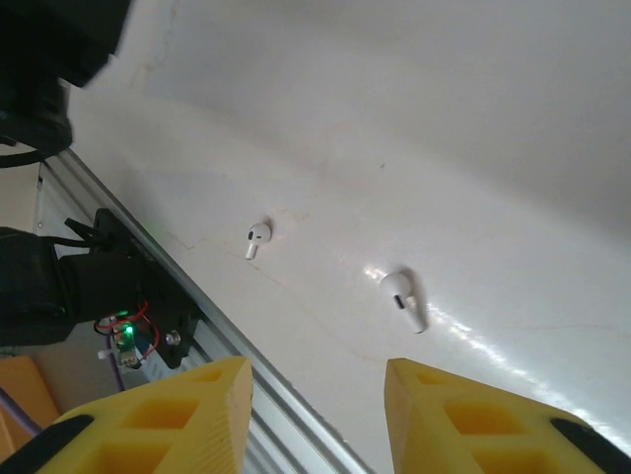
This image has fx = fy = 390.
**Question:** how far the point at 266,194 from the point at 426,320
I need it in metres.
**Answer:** 0.135 m

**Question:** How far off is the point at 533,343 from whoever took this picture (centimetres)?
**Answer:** 16.8 cm

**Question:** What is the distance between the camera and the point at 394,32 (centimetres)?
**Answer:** 20.1 cm

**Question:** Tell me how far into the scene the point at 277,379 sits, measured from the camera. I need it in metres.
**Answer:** 0.274 m

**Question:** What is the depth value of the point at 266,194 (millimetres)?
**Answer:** 268 mm

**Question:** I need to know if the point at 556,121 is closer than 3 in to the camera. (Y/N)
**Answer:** N

